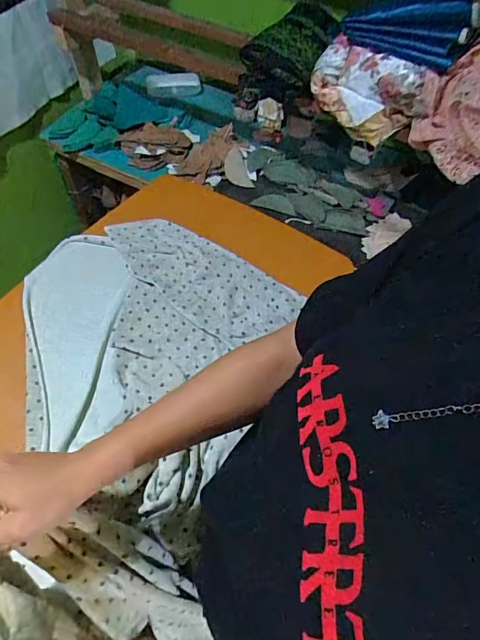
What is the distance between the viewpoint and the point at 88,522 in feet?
1.344

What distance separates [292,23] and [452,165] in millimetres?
384

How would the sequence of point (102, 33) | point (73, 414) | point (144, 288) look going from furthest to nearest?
point (102, 33)
point (144, 288)
point (73, 414)

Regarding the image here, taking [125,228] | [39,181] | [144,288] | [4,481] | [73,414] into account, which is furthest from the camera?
[39,181]

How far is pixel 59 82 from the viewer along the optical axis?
1.126 m

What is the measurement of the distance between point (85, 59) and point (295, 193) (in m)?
0.644

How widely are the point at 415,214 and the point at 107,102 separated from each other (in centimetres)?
84.9

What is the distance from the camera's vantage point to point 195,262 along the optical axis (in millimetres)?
776

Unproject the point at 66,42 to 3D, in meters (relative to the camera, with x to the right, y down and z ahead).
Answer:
(-0.408, -0.650, 1.017)

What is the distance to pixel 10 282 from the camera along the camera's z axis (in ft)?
4.346

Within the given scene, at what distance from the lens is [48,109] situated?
1.188 meters

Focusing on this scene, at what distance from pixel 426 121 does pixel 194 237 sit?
44.3cm

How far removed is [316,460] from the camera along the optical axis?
242mm

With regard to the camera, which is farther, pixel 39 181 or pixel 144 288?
pixel 39 181

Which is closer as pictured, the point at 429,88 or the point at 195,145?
the point at 429,88

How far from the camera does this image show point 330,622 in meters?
0.191

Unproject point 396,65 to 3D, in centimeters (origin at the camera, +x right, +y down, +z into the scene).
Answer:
(24.8, -40.3, 68.8)

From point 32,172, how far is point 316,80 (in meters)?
0.815

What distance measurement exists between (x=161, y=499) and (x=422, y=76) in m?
0.726

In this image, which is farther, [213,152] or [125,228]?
[213,152]

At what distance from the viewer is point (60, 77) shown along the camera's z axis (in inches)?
43.94

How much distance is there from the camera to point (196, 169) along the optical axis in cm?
105.3

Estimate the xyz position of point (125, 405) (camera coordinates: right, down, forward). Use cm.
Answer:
(-16.4, 12.2, 62.2)
